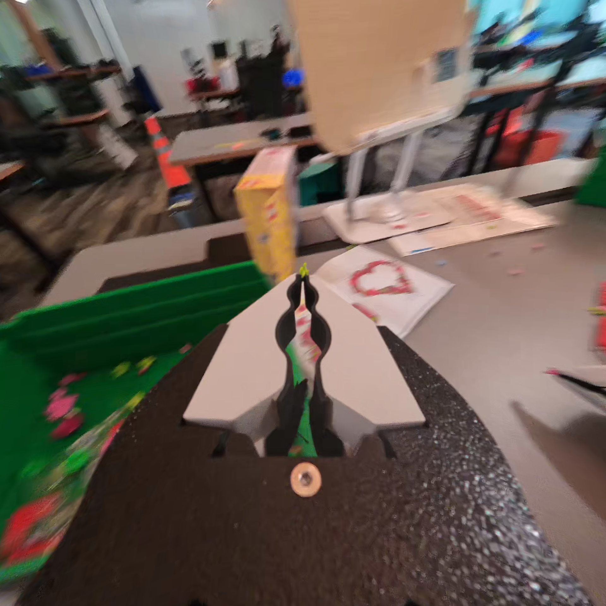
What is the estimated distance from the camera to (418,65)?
39.3 centimetres

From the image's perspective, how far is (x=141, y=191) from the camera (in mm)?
3035

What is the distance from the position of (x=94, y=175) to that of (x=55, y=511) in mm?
4640

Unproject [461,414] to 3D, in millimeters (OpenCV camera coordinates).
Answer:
(41, 29, 66)

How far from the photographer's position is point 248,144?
4.867 ft

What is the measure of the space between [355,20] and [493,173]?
0.524 metres

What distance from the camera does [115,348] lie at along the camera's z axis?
0.997 ft

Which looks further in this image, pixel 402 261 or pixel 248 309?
pixel 402 261

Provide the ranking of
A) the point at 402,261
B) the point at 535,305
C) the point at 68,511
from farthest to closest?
the point at 402,261
the point at 535,305
the point at 68,511

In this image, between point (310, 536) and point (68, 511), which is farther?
point (68, 511)

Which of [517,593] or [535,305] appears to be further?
[535,305]

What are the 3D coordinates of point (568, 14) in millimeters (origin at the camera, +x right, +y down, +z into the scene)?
(4374, -4754, 4192)

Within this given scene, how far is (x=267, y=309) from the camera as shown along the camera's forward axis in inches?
4.12

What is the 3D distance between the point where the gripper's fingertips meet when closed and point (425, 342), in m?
0.227

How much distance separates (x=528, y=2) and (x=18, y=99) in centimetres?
812.6

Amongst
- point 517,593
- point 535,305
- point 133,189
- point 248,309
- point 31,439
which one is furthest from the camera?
point 133,189

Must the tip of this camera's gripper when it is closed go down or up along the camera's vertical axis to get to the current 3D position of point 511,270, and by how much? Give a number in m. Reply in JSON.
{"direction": "up", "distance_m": 0.035}

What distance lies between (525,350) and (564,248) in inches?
9.97

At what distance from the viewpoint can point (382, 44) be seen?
1.155ft

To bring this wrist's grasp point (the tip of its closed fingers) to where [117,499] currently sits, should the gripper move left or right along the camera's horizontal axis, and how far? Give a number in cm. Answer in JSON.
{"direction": "left", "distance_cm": 3.7}

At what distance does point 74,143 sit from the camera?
4230 millimetres

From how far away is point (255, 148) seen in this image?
56.20 inches

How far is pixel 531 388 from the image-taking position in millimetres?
261

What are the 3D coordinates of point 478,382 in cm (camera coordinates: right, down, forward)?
(18.7, 8.5, 27.0)

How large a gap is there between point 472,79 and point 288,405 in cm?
250.8

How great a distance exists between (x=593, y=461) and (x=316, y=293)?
0.962 ft

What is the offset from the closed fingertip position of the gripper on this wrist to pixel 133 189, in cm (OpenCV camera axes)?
(-205.3, -135.7, 293.0)
